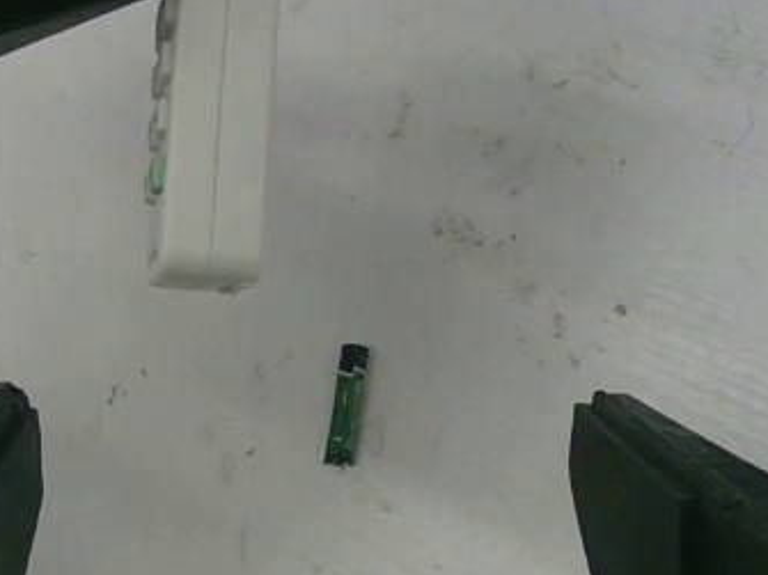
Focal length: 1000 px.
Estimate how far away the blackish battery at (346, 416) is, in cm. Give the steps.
Real size ≈ 4.4 cm
Endpoints: (339, 466), (358, 344)
Size in pixels = √((358 - 339)² + (466 - 344)²) = 123 px
Distance = focal length · real size / size in pixels = 1000 · 4.4 / 123 = 35.8 cm
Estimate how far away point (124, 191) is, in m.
0.428
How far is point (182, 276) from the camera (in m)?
0.183
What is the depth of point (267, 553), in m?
0.358
